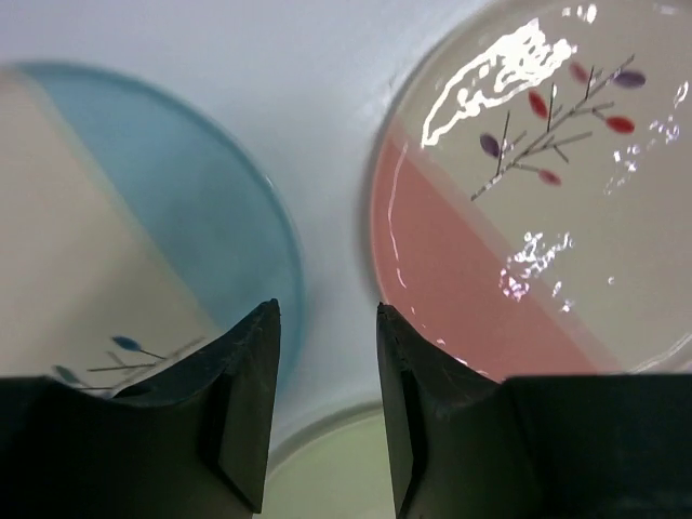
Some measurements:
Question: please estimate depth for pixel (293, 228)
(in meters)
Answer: 0.203 meters

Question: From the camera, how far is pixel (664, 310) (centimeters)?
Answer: 22.5 centimeters

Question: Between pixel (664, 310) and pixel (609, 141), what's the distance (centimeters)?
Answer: 9.8 centimeters

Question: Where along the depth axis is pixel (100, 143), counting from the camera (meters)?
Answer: 0.191 meters

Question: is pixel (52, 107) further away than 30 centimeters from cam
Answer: no

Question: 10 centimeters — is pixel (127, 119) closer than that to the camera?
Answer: no

